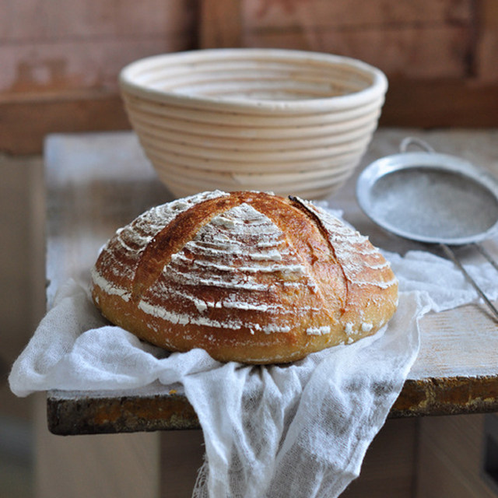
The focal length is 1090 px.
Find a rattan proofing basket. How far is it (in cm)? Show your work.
Position in the image: (253, 118)
Edge pixels: (129, 116), (377, 120)
Apparent size = sqrt((377 - 129)**2 + (120 - 116)**2) = 248 px
Actual size ~ 20.7 cm
Distance = focal length * actual size / apparent size = 1090 * 20.7 / 248 = 91.0 cm
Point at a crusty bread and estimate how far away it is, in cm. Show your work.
Position in the image: (243, 277)
Edge pixels: (94, 270), (395, 286)
Apparent size = sqrt((395 - 94)**2 + (286 - 270)**2) = 301 px
Actual size ~ 20.2 cm
Distance = focal length * actual size / apparent size = 1090 * 20.2 / 301 = 73.1 cm
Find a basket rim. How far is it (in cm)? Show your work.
Position in the image: (254, 104)
Edge pixels: (118, 78), (387, 85)
Apparent size = sqrt((387 - 118)**2 + (85 - 78)**2) = 269 px
Actual size ~ 22.6 cm
Distance = focal length * actual size / apparent size = 1090 * 22.6 / 269 = 91.6 cm
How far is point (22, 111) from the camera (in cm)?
118.0
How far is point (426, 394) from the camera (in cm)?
71.8
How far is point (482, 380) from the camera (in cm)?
72.4
